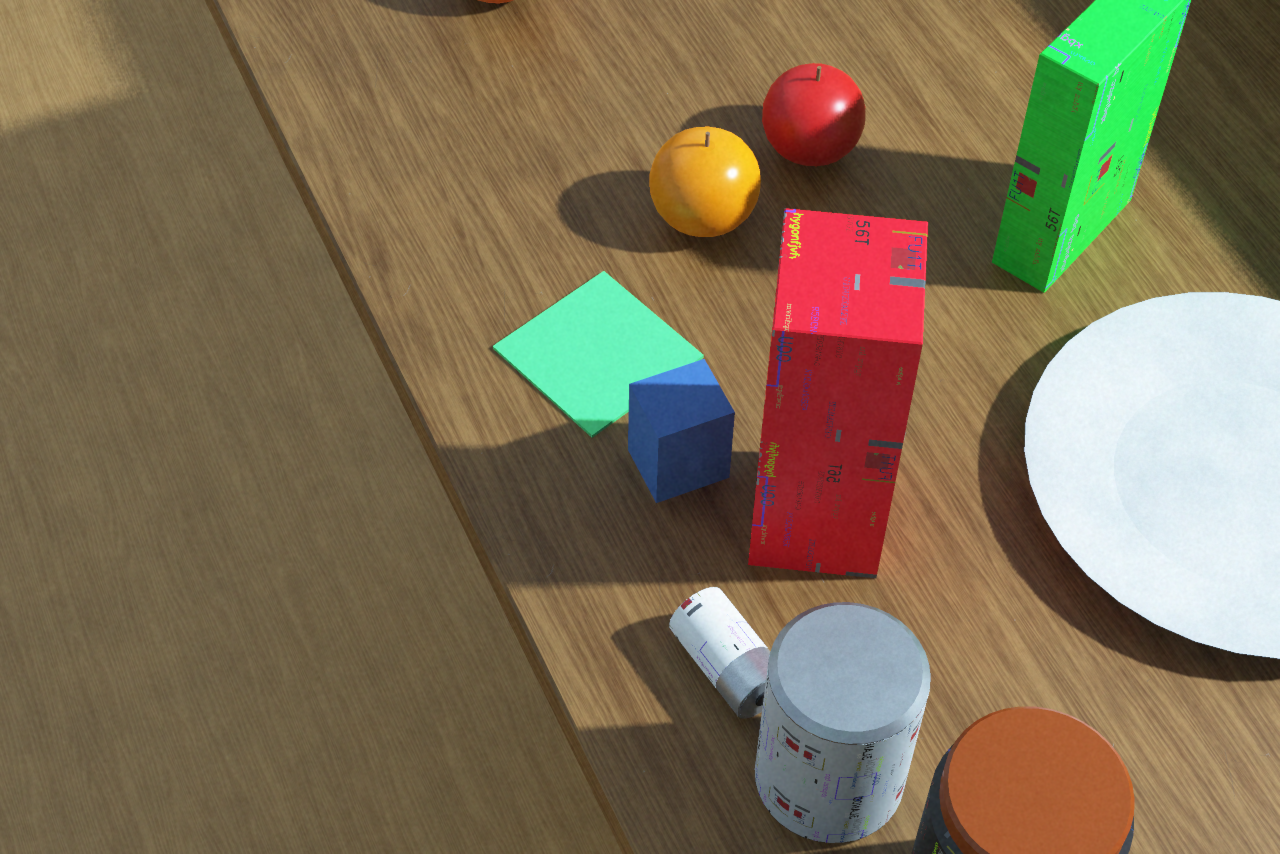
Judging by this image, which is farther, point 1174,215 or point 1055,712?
point 1174,215

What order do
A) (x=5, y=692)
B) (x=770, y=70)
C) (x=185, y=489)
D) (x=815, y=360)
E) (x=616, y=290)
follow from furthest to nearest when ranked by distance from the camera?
1. (x=185, y=489)
2. (x=5, y=692)
3. (x=770, y=70)
4. (x=616, y=290)
5. (x=815, y=360)

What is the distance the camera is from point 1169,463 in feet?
3.709

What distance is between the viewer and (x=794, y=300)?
0.942 meters

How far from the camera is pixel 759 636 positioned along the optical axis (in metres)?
1.065

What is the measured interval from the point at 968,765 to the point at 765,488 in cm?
21.1

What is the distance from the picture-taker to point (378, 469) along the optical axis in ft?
6.108

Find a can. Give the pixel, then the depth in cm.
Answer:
(840,721), 91.2 cm

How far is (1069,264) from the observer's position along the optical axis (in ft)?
3.998

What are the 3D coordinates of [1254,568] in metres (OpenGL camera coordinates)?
(0.327, -0.075, -1.090)

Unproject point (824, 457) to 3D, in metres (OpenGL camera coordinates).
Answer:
(0.091, -0.015, -1.006)

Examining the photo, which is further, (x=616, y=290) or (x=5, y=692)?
(x=5, y=692)

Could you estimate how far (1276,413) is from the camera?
3.781 ft

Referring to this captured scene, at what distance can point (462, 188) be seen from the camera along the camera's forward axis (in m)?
1.252

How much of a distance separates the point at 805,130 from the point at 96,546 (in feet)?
2.848

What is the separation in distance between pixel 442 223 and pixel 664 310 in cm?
14.9

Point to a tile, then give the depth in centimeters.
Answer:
(594,351), 117.4 centimeters

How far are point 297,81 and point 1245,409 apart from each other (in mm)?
617

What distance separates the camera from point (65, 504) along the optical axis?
6.017ft
